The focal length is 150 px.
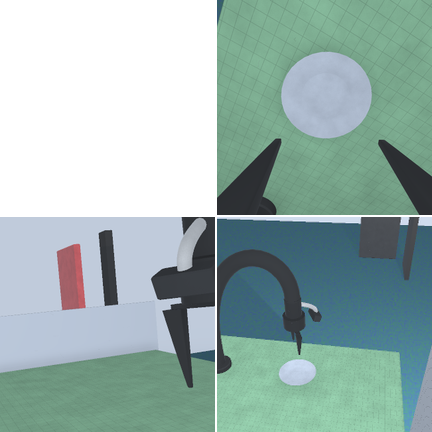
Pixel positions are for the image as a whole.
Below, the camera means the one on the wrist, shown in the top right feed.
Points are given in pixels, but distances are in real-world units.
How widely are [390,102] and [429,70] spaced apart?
0.235 feet

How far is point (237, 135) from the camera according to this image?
27.8 cm

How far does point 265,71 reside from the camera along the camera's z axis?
237mm

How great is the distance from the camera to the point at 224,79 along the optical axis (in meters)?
0.24

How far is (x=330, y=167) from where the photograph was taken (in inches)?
12.00

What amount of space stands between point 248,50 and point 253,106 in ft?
0.30

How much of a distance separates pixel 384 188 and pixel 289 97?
0.27 meters

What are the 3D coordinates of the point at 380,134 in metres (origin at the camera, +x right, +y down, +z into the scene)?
(0.099, 0.049, 0.279)

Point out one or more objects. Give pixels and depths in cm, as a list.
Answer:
- plate (326,95): 24.8 cm

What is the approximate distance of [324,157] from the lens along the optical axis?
0.30 m

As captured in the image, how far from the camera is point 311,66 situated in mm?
224

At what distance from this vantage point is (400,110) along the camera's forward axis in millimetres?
263

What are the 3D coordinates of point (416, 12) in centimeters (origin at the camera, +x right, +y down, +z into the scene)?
(12.3, -12.8, 21.2)

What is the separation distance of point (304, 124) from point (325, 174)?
127 millimetres

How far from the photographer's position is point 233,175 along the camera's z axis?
12.35 inches
